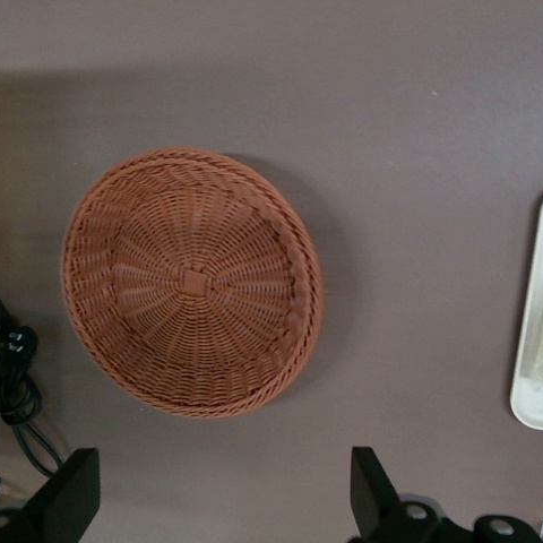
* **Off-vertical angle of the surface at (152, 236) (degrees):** 85
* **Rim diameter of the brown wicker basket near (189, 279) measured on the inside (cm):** 27
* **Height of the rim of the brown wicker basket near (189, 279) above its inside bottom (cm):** 5
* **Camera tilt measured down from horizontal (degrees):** 72
